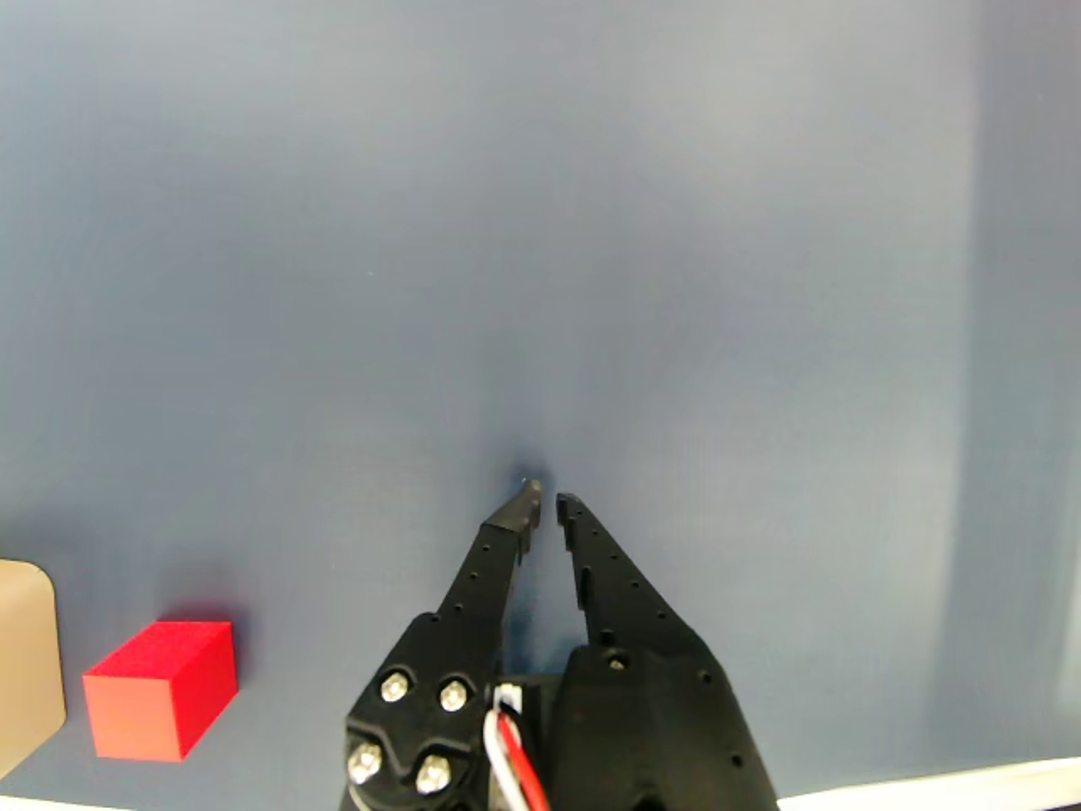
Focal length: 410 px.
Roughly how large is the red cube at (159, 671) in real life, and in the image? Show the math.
Physical size: about 4.8 cm
Endpoints: (156, 622), (165, 760)
Size in the image = sqrt((165 - 156)^2 + (760 - 622)^2) = 138 px
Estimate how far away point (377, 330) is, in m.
0.159
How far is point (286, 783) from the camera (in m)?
0.165
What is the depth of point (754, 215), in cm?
16.2
